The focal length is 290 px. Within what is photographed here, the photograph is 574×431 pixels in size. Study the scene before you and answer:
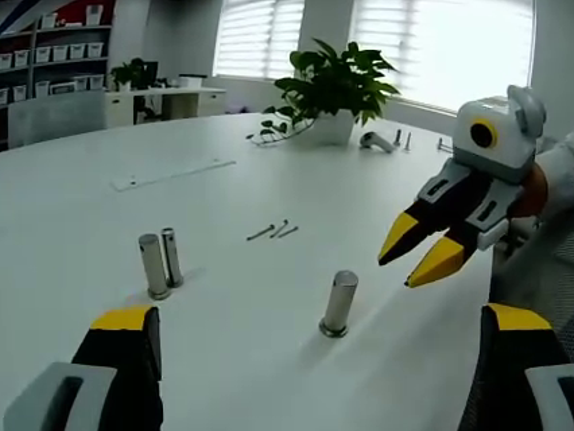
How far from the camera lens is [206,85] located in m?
3.99

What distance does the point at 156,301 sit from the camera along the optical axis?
0.828ft

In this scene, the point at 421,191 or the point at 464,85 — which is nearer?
the point at 421,191

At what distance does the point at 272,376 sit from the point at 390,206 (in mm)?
399

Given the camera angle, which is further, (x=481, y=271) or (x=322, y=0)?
(x=322, y=0)

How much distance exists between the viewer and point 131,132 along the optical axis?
85.5cm

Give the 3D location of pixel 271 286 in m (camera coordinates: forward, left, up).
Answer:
(0.296, 0.017, -0.075)

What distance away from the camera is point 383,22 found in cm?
209.3

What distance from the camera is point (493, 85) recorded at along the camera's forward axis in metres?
1.66

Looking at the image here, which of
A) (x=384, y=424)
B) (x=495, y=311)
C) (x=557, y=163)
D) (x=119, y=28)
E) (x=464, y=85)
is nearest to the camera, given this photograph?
(x=495, y=311)

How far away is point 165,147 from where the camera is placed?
28.36 inches

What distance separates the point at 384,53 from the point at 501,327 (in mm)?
2743

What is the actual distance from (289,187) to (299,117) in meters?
0.39

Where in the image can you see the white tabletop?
[68,208]

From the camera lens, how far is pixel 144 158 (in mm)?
627

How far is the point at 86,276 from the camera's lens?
0.843 ft

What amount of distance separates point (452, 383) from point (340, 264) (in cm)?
19.5

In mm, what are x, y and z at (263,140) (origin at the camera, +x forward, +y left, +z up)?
(880, 77, 236)
